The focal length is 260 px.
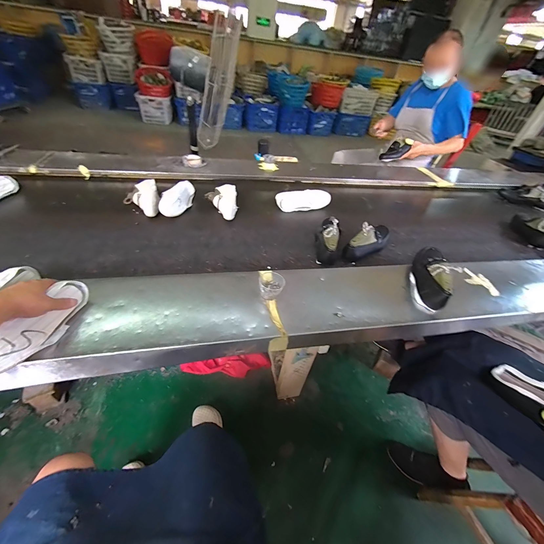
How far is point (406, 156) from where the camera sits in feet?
5.093

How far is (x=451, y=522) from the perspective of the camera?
90.5 cm

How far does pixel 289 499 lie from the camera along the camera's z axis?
923 millimetres

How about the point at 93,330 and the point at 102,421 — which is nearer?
the point at 93,330

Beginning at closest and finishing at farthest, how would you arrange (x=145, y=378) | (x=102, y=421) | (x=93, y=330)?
1. (x=93, y=330)
2. (x=102, y=421)
3. (x=145, y=378)

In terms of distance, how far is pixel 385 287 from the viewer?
76.2 cm

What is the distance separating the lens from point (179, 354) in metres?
0.552

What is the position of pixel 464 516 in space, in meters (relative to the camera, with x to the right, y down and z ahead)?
(0.601, 0.761, 0.808)

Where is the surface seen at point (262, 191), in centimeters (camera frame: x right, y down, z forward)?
(-4.3, -37.2, 119.9)

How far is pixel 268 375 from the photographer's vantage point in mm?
1237

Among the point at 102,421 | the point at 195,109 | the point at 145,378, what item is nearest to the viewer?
the point at 102,421

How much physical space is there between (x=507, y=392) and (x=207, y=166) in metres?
1.381

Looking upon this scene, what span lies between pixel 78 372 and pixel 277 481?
83.0 cm

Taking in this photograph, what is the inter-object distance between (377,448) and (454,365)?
20.05 inches

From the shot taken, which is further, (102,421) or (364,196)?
(364,196)

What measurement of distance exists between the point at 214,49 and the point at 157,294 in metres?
1.068

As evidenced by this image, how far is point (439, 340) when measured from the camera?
2.945 feet

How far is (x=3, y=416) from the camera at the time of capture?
1.031m

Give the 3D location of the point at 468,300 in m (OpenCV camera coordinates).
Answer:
(0.574, 0.083, 0.760)

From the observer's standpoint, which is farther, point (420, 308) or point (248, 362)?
point (248, 362)

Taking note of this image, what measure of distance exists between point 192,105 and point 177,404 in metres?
1.451

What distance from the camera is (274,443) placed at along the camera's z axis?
1040mm

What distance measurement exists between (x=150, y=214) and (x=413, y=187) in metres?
1.401
